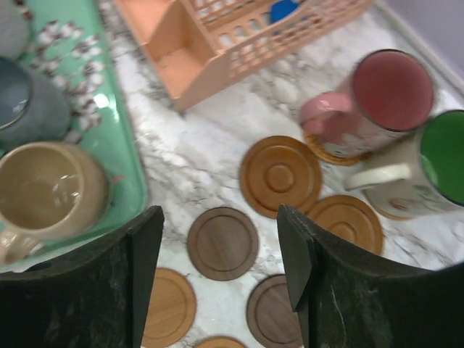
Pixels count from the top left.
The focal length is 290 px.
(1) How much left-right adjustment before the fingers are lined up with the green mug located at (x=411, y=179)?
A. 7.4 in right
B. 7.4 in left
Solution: A
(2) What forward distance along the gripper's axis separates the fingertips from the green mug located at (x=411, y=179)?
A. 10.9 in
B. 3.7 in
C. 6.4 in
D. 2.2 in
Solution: B
